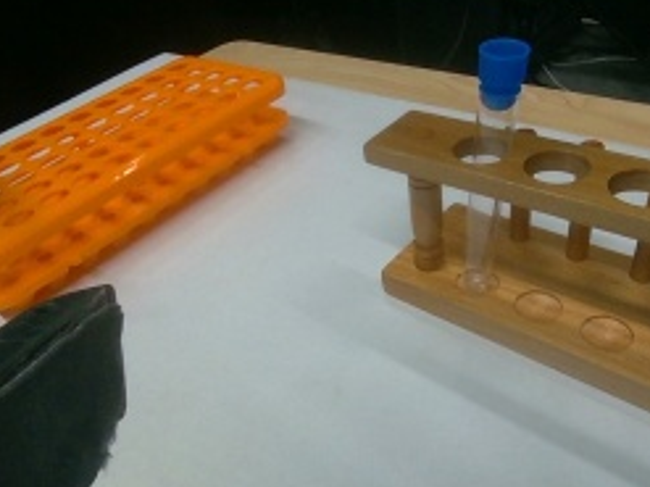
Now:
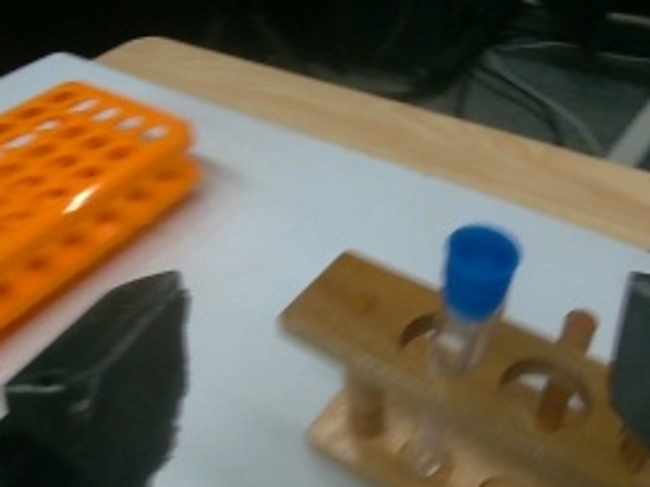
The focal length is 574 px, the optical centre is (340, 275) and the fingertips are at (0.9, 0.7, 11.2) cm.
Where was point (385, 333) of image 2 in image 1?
[441, 146]
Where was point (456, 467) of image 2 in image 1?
[500, 286]
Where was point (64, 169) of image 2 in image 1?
[184, 111]
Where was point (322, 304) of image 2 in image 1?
[396, 137]
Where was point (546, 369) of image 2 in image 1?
[560, 162]
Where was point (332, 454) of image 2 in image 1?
[402, 281]
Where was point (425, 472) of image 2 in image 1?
[477, 290]
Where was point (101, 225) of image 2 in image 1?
[212, 154]
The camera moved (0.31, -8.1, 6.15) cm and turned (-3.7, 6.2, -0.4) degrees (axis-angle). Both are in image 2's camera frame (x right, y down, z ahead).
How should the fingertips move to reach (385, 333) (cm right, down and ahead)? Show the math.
Match in image 1: (441, 146)
Lens distortion: small
Corrected for the turn = (441, 146) rotated by (3.7, -6.2, 0.4) degrees = (380, 109)
Disparity in y = 109 - 333 = -224 px
Pixels from centre = 109 - 275 = -166 px
Depth = (focal length × move down - pixels from centre × move ahead) / disparity = (574 × (-8.1) - (-166) × 6.15) / (-224) = (-4649.4 - (-1020.9)) / (-224) = -3628.5 / (-224) = 16.2 cm
Right of the camera = (x - centre x) × depth / focal length = (385 - 340) × 16.2 / 574 = 1.3 cm
Down from the camera = (y - centre y) × depth / focal length = (333 - 275) × 16.2 / 574 = 1.6 cm
Offset = (right, down, depth) - fingertips = (1.3, 1.6, 16.2) - (0.9, 0.7, 11.2) = (0.4, 0.9, 5.0) cm
Between the fingers? no
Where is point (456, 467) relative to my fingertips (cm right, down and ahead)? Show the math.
Match in image 1: (500, 286)
Lens distortion: small
Corrected for the turn = (500, 286) rotated by (3.7, -6.2, 0.4) degrees = (435, 250)
Disparity in y = 250 - 467 = -217 px
Pixels from centre = 250 - 275 = -25 px
Depth = (focal length × move down - pixels from centre × move ahead) / disparity = (574 × (-8.1) - (-25) × 6.15) / (-217) = (-4649.4 - (-153.75)) / (-217) = -4495.65 / (-217) = 20.7 cm
Right of the camera = (x - centre x) × depth / focal length = (456 - 340) × 20.7 / 574 = 4.2 cm
Down from the camera = (y - centre y) × depth / focal length = (467 - 275) × 20.7 / 574 = 6.9 cm
Offset = (right, down, depth) - fingertips = (4.2, 6.9, 20.7) - (0.9, 0.7, 11.2) = (3.3, 6.2, 9.5) cm
Between the fingers? no
